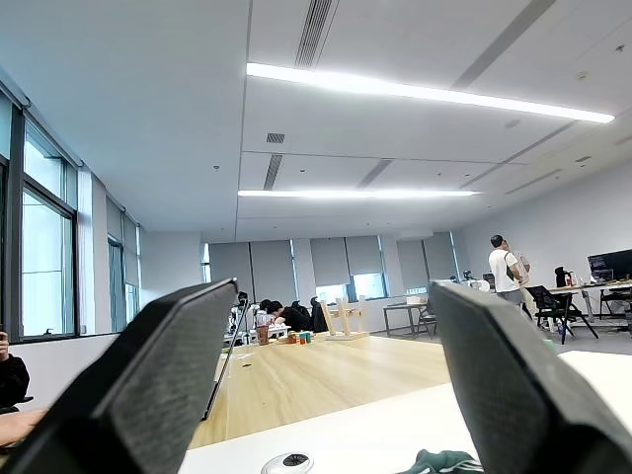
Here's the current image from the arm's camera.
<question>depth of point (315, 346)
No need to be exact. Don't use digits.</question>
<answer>ninety-six centimetres</answer>
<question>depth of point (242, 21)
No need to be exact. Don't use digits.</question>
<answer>one hundred fifty-seven centimetres</answer>
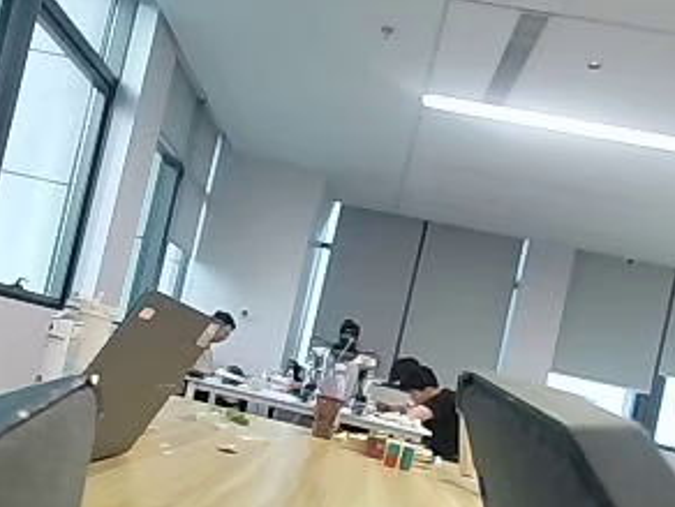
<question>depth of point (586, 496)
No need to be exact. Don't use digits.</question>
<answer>seven centimetres</answer>
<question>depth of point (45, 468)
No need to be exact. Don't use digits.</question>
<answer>eight centimetres</answer>
